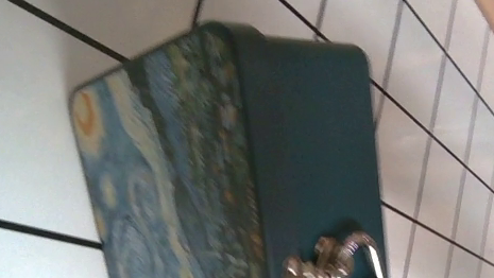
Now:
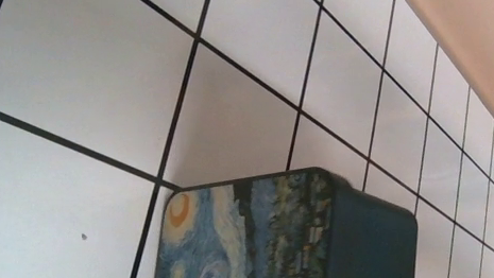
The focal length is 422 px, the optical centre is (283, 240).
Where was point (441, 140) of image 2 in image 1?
[456, 80]
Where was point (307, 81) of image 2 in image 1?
[325, 3]
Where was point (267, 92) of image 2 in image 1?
[285, 10]
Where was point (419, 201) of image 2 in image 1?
[431, 140]
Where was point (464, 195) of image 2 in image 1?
[476, 140]
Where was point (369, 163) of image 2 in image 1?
[384, 96]
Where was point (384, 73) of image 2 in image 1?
[402, 3]
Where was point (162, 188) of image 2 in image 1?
hidden
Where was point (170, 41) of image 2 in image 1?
out of view
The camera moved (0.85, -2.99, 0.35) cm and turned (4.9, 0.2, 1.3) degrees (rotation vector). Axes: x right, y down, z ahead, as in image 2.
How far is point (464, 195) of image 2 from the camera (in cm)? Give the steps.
In image 1: (476, 140)
Lens distortion: small
Corrected for the turn = (476, 140) rotated by (-4.9, -0.2, -1.3) degrees = (469, 173)
Parallax in y = 173 - 195 = -22 px
Pixels from centre = 173 - 240 = -67 px
Depth = (focal length * move down - pixels from centre * move ahead) / parallax = (422 * (-2.99) - (-67) * 0.35) / (-22) = (-1261.78 - (-23.45)) / (-22) = -1238.33 / (-22) = 56.3 cm
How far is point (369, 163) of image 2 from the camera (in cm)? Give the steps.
In image 1: (384, 96)
Lens distortion: small
Corrected for the turn = (384, 96) rotated by (-4.9, -0.2, -1.3) degrees = (377, 133)
Parallax in y = 133 - 163 = -30 px
Pixels from centre = 133 - 240 = -107 px
Depth = (focal length * move down - pixels from centre * move ahead) / parallax = (422 * (-2.99) - (-107) * 0.35) / (-30) = (-1261.78 - (-37.45)) / (-30) = -1224.33 / (-30) = 40.8 cm
